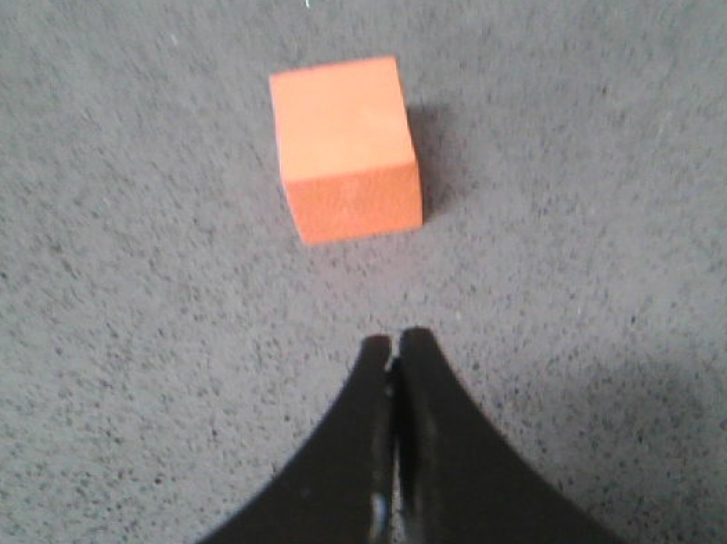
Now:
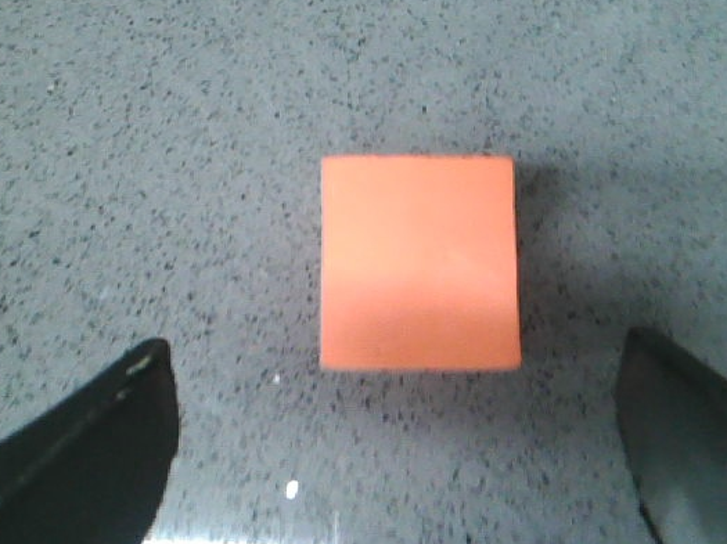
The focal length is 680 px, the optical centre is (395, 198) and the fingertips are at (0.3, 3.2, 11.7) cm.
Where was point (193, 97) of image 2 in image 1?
[184, 102]
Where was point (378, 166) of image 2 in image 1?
[307, 75]
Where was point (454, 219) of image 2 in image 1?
[361, 93]
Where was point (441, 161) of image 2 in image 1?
[348, 65]
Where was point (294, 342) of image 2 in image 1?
[274, 236]
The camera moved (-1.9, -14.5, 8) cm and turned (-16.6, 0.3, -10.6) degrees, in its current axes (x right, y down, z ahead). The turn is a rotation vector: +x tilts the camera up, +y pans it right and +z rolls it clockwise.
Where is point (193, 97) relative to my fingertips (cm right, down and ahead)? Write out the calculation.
Same point in image 1: (184, 102)
Lens distortion: small
With the camera's turn undone = (184, 102) rotated by (16.6, -0.3, 10.6) degrees = (202, -156)
Shift in y = -156 - 97 = -253 px
Pixels from centre = -156 - 198 = -354 px
Depth = (focal length × move down - pixels from centre × move ahead) / shift = (680 × (-14.5) - (-354) × 8) / (-253) = (-9860 - (-2832)) / (-253) = -7028 / (-253) = 27.8 cm
Right of the camera = (x - centre x) × depth / focal length = (193 - 395) × 27.8 / 680 = -8.3 cm
Down from the camera = (y - centre y) × depth / focal length = (97 - 198) × 27.8 / 680 = -4.1 cm
Offset = (right, down, depth) - fingertips = (-8.3, -4.1, 27.8) - (0.3, 3.2, 11.7) = (-8.6, -7.3, 16.1) cm
Would closing now pinch that exact spot? no
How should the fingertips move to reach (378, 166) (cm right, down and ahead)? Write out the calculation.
Same point in image 1: (307, 75)
Lens distortion: small
With the camera's turn undone = (307, 75) rotated by (16.6, -0.3, 10.6) degrees = (340, -162)
Shift in y = -162 - 166 = -328 px
Pixels from centre = -162 - 198 = -360 px
Depth = (focal length × move down - pixels from centre × move ahead) / shift = (680 × (-14.5) - (-360) × 8) / (-328) = (-9860 - (-2880)) / (-328) = -6980 / (-328) = 21.3 cm
Right of the camera = (x - centre x) × depth / focal length = (378 - 395) × 21.3 / 680 = -0.5 cm
Down from the camera = (y - centre y) × depth / focal length = (166 - 198) × 21.3 / 680 = -1.0 cm
Offset = (right, down, depth) - fingertips = (-0.5, -1.0, 21.3) - (0.3, 3.2, 11.7) = (-0.8, -4.2, 9.6) cm
Would closing now pinch that exact spot? no
